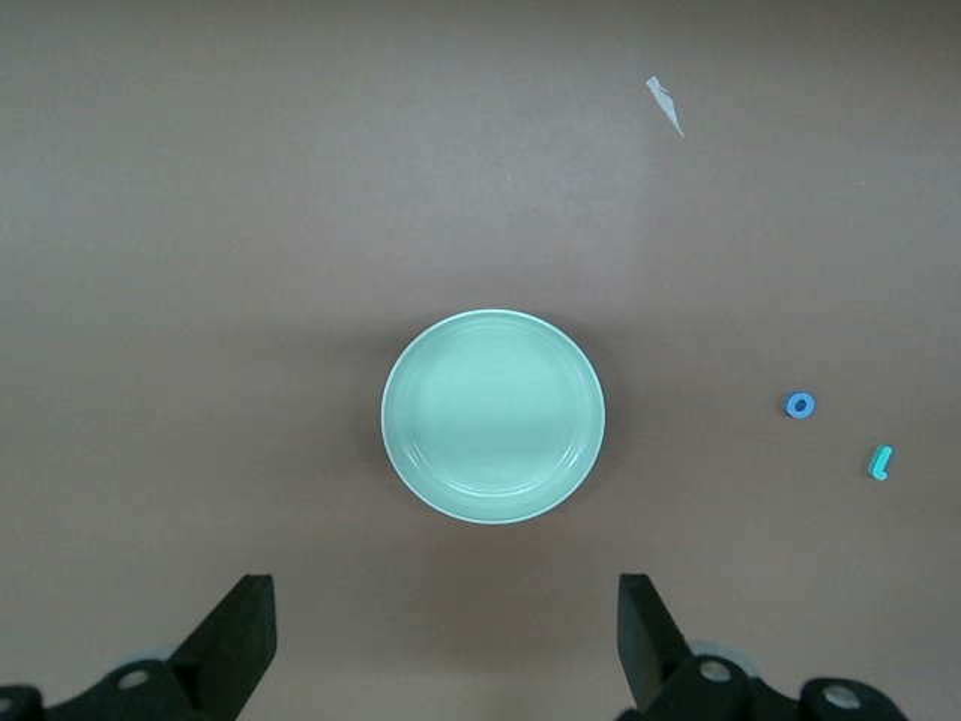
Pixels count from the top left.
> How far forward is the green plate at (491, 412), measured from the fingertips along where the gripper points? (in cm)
37.1 centimeters
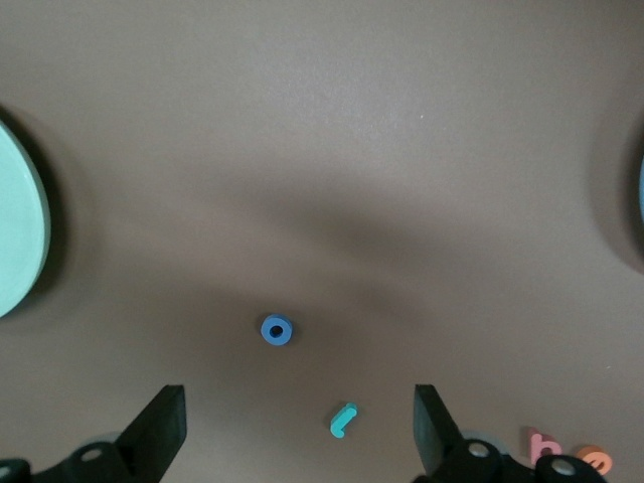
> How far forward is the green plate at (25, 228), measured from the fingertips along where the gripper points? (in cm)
15.2 centimeters
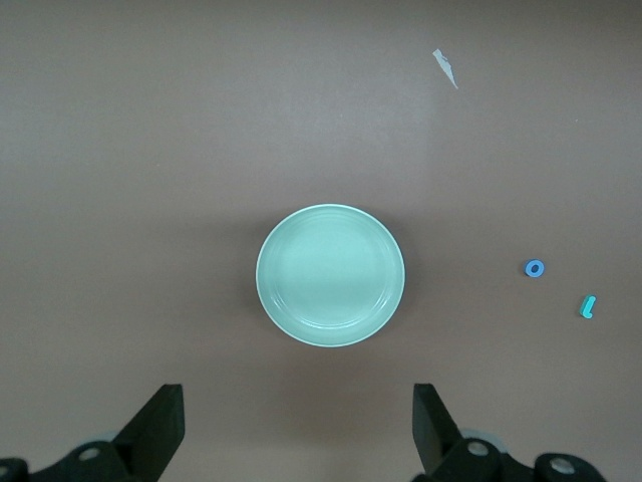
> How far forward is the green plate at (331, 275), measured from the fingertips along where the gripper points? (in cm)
37.4 centimeters
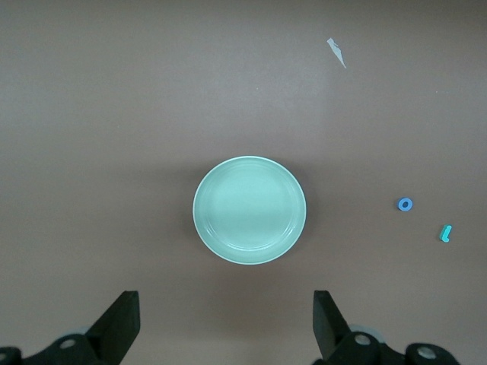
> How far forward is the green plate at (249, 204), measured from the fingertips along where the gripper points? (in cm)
37.1 centimeters
